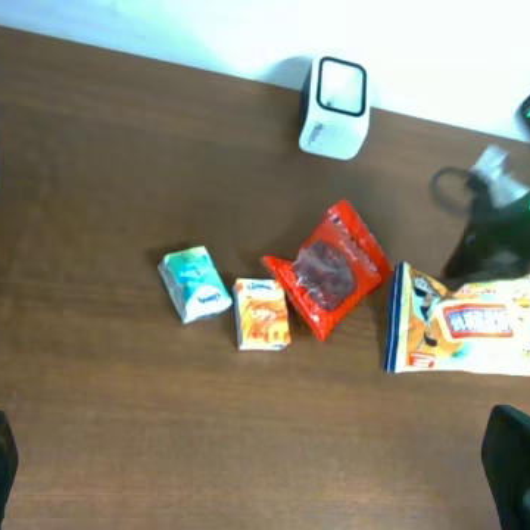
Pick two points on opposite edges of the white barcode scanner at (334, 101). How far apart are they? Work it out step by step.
Real size ≈ 13.3 cm
Endpoints: (333, 156), (336, 59)
Size in the image = √((336 − 333)² + (156 − 59)²) = 97 px
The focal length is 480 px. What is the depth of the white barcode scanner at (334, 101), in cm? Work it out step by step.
Depth = focal length × real size ÷ size in the image = 480 × 13.3 ÷ 97 = 65.8 cm
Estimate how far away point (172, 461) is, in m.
0.433
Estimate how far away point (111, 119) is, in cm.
62.1
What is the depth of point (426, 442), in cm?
50.8
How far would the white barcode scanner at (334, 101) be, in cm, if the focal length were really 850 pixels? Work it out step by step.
Depth = focal length × real size ÷ size in the image = 850 × 13.3 ÷ 97 = 116.5 cm
